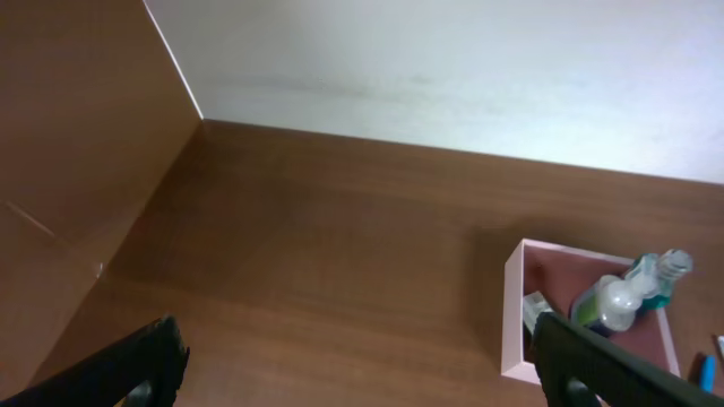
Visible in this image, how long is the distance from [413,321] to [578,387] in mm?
542

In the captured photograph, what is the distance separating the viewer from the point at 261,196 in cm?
76.0

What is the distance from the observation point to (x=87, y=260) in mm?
631

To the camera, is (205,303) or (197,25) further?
(197,25)

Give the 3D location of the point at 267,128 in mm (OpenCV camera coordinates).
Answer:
(-231, -183, 878)

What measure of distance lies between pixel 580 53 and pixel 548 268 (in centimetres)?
35.6

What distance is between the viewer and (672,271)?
1.506 feet

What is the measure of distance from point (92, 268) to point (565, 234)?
0.863m

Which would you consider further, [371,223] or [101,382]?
[371,223]

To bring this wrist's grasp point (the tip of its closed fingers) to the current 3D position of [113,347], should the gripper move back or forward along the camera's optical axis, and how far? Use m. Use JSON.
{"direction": "back", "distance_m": 0.021}

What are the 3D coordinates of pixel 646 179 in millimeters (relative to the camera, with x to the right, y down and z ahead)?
(590, -53, 758)

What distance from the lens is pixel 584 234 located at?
687 millimetres

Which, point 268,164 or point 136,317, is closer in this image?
point 136,317

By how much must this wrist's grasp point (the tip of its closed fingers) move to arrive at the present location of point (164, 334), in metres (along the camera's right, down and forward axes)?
(-0.046, -0.003, -0.009)

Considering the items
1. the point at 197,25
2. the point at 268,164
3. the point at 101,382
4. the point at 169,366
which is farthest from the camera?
the point at 268,164

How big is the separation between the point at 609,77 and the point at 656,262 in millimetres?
322

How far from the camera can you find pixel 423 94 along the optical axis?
28.20 inches

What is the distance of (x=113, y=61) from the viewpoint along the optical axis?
62.9 cm

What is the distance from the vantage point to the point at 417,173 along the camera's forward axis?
783 mm

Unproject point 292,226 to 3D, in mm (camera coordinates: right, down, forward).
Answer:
(-139, 43, 715)

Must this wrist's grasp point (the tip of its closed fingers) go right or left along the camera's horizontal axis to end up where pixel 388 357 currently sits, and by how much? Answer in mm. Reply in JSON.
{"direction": "right", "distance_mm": 39}

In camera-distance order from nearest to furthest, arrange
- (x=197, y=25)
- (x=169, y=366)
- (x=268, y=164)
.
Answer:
(x=169, y=366) < (x=197, y=25) < (x=268, y=164)

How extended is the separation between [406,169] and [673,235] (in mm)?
520

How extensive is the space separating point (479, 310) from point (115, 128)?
0.713 metres

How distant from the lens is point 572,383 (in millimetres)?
82

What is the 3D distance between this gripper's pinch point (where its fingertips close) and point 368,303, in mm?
543

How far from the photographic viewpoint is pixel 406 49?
64.5 cm
